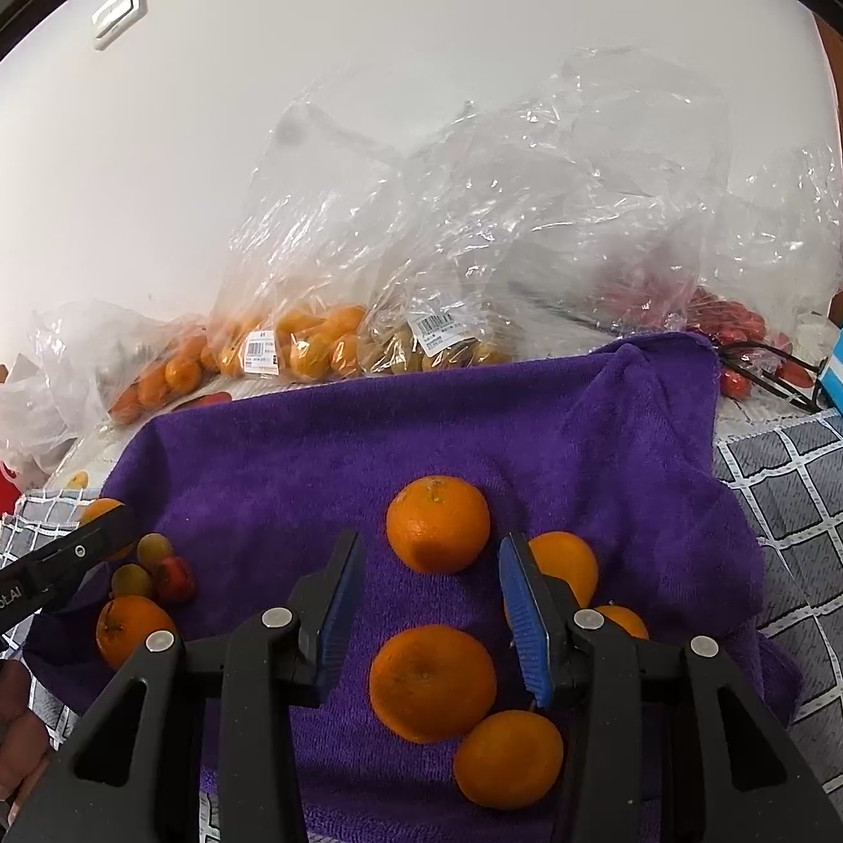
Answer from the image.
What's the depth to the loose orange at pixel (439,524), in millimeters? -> Approximately 148 mm
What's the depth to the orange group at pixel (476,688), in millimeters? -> Approximately 102 mm
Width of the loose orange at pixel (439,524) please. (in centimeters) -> Approximately 4.2 cm
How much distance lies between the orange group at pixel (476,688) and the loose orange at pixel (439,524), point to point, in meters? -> Approximately 0.063 m
